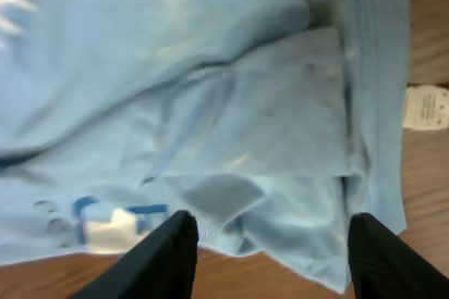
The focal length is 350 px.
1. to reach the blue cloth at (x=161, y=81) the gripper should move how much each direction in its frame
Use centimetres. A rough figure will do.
6 to the left, then 0 up, then 10 forward
